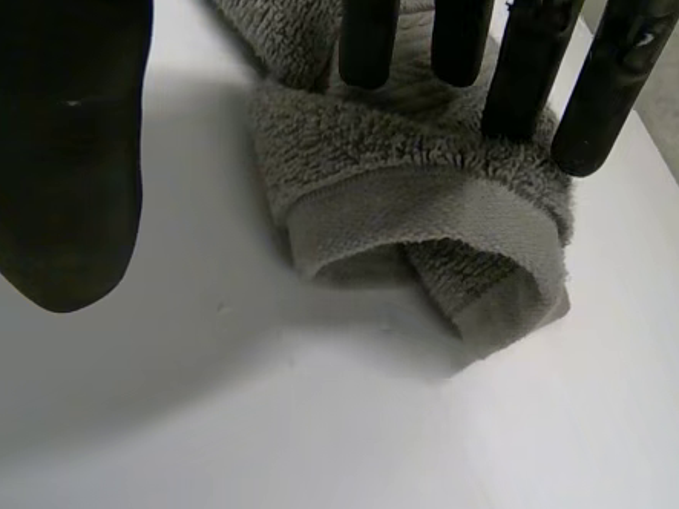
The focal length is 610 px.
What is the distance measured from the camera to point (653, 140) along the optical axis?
0.631 meters

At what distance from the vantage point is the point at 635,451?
27.7 centimetres

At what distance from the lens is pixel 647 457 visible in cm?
28.4

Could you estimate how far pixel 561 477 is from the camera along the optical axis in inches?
9.06

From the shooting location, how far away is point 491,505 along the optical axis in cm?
19.9

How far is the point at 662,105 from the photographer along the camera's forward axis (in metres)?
0.620

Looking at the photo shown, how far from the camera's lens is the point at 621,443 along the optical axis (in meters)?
0.271

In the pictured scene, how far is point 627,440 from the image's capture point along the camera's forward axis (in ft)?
0.902
